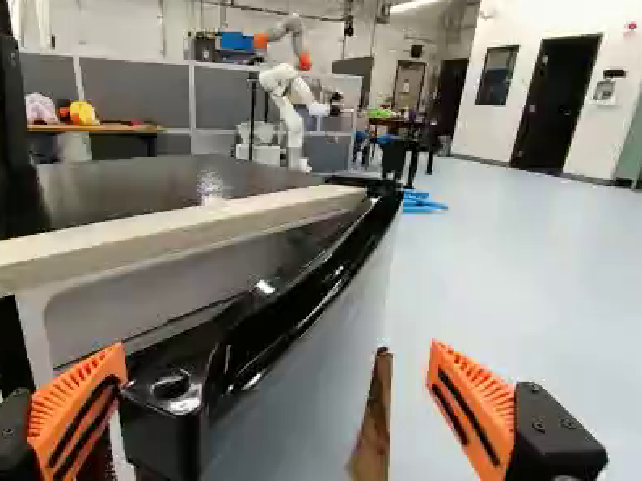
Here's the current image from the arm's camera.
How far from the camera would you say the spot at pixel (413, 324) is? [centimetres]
I'd say 182 centimetres.
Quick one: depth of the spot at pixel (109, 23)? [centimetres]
About 556 centimetres.
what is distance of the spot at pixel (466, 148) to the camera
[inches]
Depth: 298 inches.
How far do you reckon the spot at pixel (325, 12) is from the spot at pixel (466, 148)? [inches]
About 138 inches, straight-line.
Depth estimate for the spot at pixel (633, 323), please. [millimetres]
Looks like 2111 millimetres.
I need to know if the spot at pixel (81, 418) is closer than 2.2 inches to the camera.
No.
